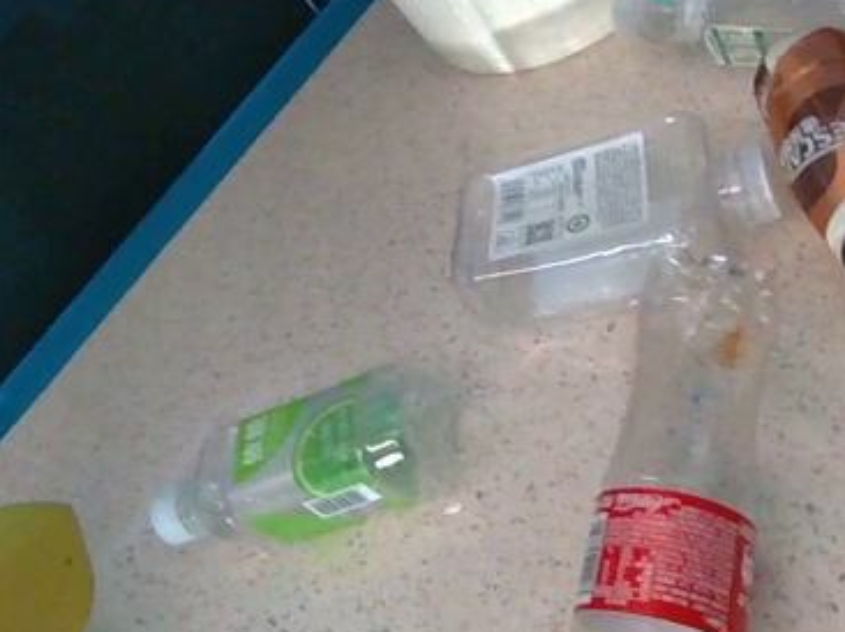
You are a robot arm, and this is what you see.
In terms of width, is the red-orange label near (666, 550) larger than 10cm?
a) No b) Yes
a
The brown bottle near (841, 151): which way does the red-orange label near (666, 550) have to move to get there, right or left?
a) right b) left
a
In the picture, does the path from the red-orange label near (666, 550) to the brown bottle near (841, 151) go down or up?
a) down b) up
b
